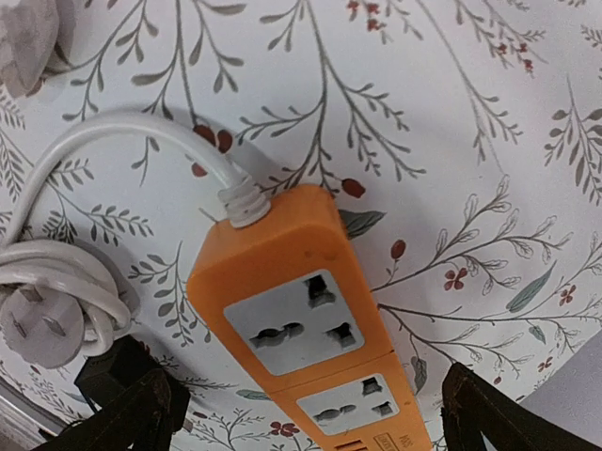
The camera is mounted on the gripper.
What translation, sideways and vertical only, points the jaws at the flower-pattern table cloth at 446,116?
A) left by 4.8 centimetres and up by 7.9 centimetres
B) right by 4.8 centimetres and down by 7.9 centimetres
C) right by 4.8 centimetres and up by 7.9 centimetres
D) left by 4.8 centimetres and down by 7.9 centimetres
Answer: C
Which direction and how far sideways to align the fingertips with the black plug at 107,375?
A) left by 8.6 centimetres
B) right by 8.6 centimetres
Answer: A
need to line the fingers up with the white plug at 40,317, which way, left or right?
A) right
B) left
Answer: B
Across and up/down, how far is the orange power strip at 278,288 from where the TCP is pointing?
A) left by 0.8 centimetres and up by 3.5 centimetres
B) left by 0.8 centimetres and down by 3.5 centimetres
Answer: A
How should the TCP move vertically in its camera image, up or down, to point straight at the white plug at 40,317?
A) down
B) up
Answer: B
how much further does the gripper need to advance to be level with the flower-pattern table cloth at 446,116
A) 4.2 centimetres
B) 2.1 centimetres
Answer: A
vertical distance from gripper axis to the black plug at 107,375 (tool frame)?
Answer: Down by 2.0 centimetres
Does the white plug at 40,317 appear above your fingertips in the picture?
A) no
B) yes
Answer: B
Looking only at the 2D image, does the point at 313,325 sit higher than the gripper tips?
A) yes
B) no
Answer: A
